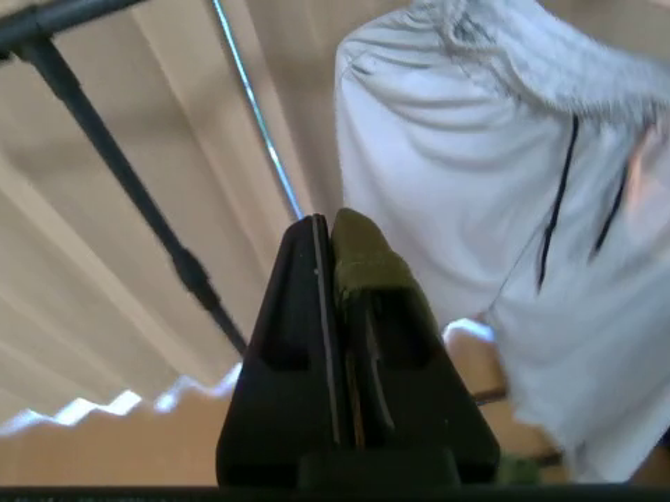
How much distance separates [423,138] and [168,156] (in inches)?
15.56

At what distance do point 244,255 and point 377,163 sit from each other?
0.43 m

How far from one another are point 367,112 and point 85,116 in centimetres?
26.9

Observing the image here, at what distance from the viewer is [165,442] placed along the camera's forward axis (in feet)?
4.04

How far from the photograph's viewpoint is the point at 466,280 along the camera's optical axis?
1.840ft

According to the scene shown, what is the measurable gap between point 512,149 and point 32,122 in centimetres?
61.4

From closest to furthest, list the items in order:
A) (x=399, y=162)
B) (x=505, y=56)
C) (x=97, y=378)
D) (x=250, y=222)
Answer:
(x=505, y=56), (x=399, y=162), (x=250, y=222), (x=97, y=378)

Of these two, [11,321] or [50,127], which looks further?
[11,321]

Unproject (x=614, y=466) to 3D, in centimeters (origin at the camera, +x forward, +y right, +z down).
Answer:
(66.5, 38.8, 30.1)

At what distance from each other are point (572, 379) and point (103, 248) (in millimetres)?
793

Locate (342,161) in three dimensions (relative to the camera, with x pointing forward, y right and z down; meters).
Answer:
(0.545, 0.007, -0.107)

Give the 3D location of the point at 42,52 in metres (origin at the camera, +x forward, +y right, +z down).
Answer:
(0.305, -0.210, -0.143)

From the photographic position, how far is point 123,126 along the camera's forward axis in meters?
0.61

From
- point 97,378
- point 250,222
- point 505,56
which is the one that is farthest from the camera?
point 97,378

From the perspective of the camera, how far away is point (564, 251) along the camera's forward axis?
47.1cm

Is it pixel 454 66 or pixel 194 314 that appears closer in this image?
pixel 454 66

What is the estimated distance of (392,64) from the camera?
41.4 cm

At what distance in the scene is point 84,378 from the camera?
1176mm

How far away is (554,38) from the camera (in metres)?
0.35

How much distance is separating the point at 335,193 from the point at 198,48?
0.31 m

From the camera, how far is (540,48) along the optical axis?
350mm

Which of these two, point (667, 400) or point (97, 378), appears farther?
point (97, 378)

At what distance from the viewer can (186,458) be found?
3.913 feet
